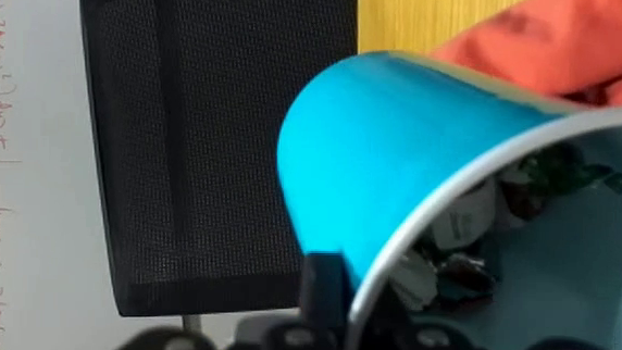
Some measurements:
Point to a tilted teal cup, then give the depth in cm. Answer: (613, 270), 20.8 centimetres
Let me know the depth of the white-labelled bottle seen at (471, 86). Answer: Not in frame.
